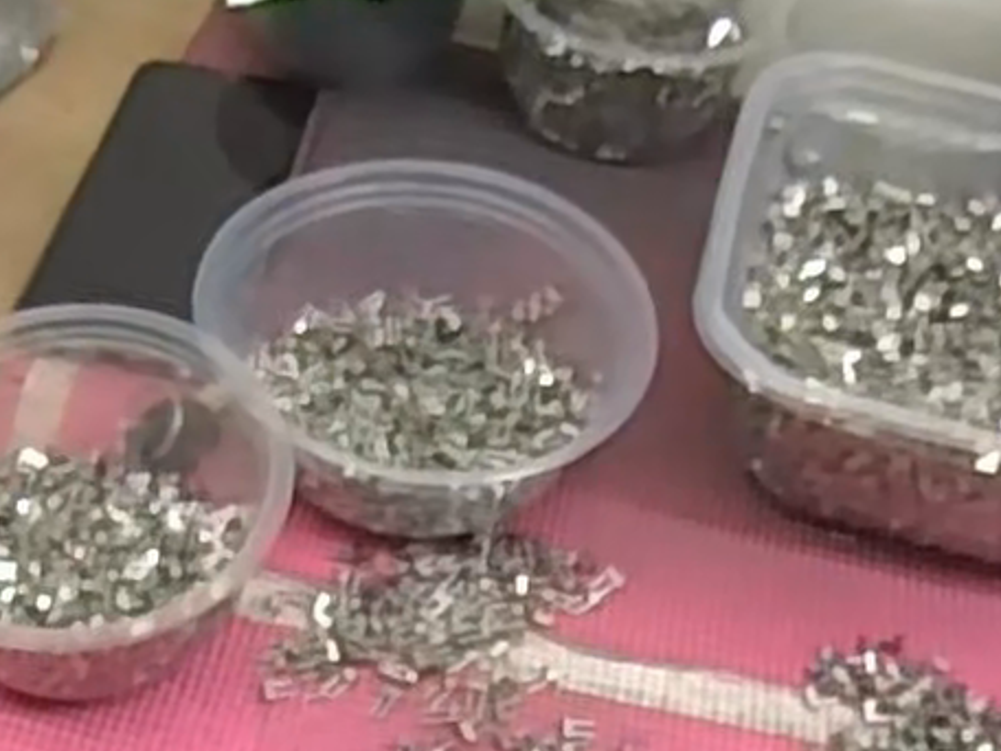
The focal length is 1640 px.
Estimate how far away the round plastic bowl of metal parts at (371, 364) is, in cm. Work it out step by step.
Edges: (195, 323), (660, 326)
Actual span ≈ 14.6 cm
Span in the image = sqrt((660 - 195)^2 + (326 - 323)^2) = 465 px
Distance from the camera = focal length * actual span / span in the image = 1640 * 14.6 / 465 = 51.5 cm
